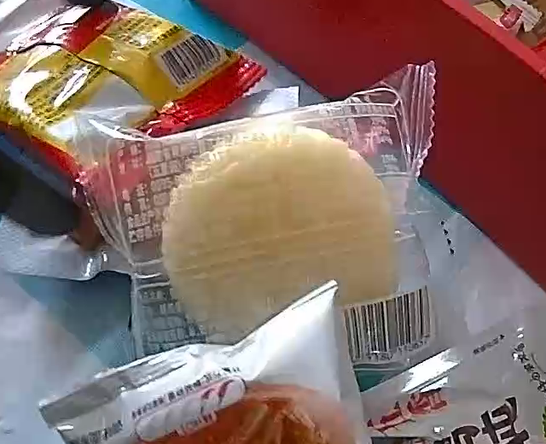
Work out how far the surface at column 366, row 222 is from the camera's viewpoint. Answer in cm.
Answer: Looking through the camera, the surface at column 366, row 222 is about 14.6 cm away.
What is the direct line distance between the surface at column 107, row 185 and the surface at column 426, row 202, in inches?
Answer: Going straight from the surface at column 107, row 185 to the surface at column 426, row 202 covers 4.0 in.
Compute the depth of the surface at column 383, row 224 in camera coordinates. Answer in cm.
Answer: Measured from the camera, the surface at column 383, row 224 is 14.7 cm away.
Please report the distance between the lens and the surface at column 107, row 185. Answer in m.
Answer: The camera sees the surface at column 107, row 185 at a depth of 0.165 m.
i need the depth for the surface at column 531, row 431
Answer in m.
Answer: The surface at column 531, row 431 sits 0.159 m from the camera.
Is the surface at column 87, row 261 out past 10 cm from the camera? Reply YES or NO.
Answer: YES
